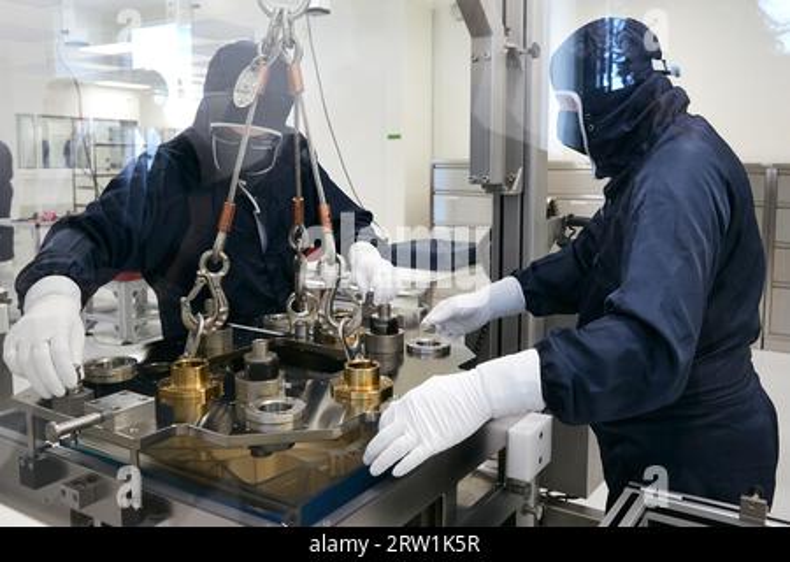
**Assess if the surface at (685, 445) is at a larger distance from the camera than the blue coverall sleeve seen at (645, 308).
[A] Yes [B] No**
[A] Yes

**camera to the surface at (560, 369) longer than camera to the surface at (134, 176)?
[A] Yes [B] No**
[B] No

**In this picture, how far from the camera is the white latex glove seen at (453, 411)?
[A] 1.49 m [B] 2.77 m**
[A] 1.49 m

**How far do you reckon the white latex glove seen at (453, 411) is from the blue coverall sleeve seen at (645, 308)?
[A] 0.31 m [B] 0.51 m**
[A] 0.31 m

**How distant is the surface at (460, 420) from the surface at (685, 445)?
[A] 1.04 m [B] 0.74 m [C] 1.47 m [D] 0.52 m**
[D] 0.52 m

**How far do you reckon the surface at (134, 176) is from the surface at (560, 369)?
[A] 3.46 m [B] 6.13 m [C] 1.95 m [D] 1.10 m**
[D] 1.10 m

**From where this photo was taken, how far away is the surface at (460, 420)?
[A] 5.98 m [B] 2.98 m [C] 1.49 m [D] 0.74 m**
[C] 1.49 m

